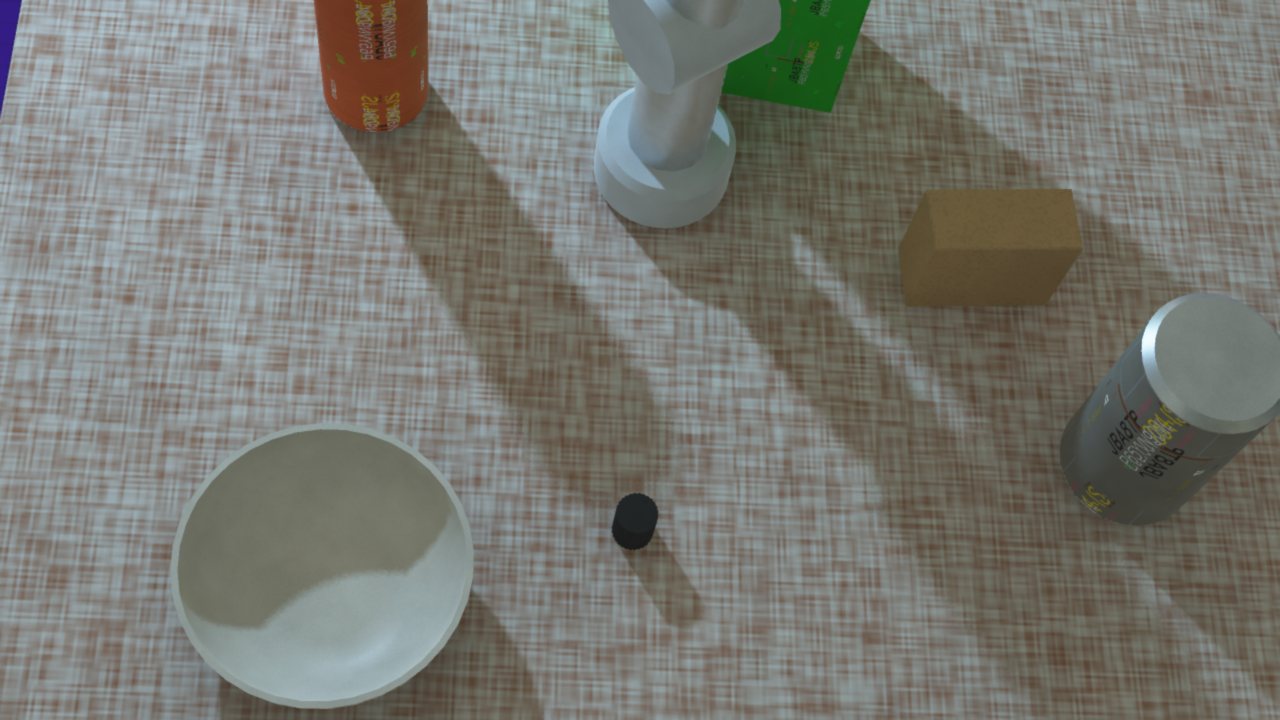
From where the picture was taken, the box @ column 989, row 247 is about 0.852 metres away.
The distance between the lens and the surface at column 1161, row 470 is 0.800 metres.
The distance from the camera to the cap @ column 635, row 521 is 0.816 metres.
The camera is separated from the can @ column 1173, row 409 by 0.759 metres.
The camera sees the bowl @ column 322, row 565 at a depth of 0.812 metres.
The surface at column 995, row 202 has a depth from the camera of 0.863 metres.
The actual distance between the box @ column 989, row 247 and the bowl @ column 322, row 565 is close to 0.342 metres.
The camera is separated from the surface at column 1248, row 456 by 0.886 metres.
